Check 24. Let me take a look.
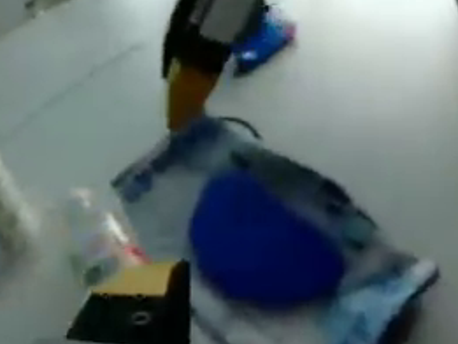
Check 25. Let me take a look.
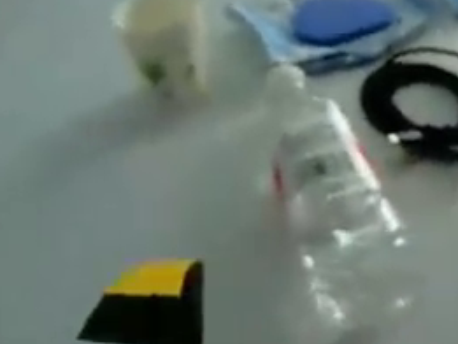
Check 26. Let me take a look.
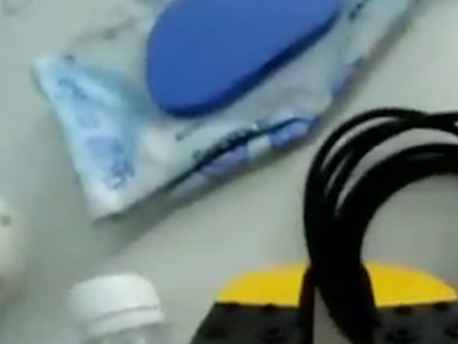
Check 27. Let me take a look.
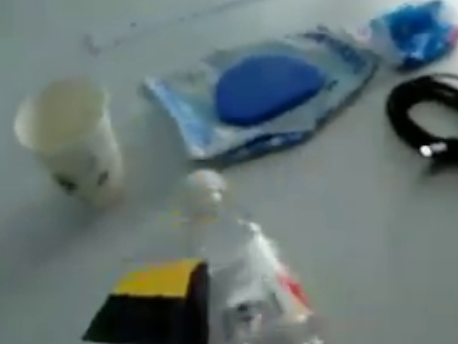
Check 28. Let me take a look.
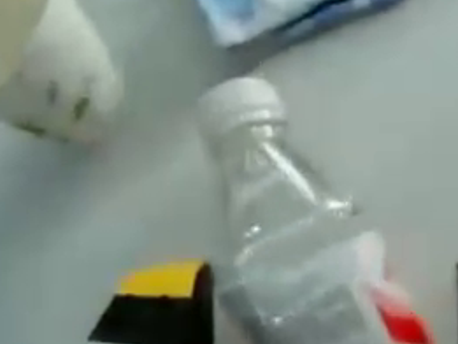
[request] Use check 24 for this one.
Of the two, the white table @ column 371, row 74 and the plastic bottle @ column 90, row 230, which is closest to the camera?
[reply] The plastic bottle.
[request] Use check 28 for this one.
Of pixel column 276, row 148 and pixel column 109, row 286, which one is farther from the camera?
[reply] Pixel column 109, row 286.
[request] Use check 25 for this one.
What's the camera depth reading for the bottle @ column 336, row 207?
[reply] 6.9 inches.
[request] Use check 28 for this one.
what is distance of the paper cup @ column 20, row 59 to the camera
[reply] 4.4 inches.
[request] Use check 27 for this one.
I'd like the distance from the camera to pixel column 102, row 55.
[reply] 16.1 inches.
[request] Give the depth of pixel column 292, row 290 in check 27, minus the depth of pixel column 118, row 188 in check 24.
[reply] -3.8 inches.
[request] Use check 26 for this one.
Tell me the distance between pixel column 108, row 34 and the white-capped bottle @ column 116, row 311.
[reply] 5.7 inches.
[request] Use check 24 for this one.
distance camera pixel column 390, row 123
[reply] 12.8 inches.
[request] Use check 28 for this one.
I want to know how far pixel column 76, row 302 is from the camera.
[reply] 6.8 inches.
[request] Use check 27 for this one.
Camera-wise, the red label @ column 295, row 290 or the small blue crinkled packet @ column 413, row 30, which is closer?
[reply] The red label.
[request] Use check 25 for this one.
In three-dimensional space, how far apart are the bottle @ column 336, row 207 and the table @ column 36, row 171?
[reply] 9.4 inches.
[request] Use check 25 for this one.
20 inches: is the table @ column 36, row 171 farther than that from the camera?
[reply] No.
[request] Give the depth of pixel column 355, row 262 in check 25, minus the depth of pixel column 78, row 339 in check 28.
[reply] 1.3 inches.
